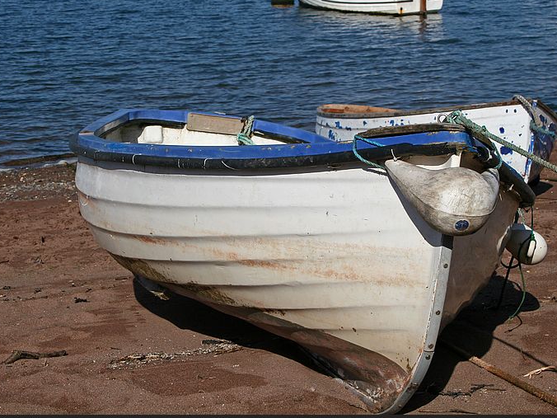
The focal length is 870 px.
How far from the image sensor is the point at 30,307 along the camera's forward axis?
6.55 m

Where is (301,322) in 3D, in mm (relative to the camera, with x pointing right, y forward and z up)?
(132, 5067, -662)

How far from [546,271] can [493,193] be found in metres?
2.77

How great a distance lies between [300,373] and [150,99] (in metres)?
12.4

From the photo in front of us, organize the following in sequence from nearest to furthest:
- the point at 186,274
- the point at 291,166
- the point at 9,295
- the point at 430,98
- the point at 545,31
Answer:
1. the point at 291,166
2. the point at 186,274
3. the point at 9,295
4. the point at 430,98
5. the point at 545,31

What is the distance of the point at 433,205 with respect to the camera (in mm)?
4129

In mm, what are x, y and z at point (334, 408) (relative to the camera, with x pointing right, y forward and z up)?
(319, 4922, -1127)

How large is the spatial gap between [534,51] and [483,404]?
17.5m

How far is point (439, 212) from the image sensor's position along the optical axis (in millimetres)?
4121

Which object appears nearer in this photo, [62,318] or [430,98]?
[62,318]

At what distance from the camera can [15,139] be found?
13.9 metres

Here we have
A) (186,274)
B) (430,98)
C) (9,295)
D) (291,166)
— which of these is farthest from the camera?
(430,98)

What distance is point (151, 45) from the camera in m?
22.8

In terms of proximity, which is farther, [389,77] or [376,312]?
[389,77]

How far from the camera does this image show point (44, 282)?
7.26m

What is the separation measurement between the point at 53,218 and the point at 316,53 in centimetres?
1378

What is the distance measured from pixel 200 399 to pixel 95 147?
1906 mm

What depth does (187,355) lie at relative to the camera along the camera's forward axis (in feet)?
18.6

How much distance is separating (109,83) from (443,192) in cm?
1525

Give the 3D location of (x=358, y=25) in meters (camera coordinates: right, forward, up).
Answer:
(2.40, 26.20, 5.53)

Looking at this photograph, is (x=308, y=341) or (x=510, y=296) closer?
(x=308, y=341)

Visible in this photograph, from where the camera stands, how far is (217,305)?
5.57 metres

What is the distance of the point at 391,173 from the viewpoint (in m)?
4.32
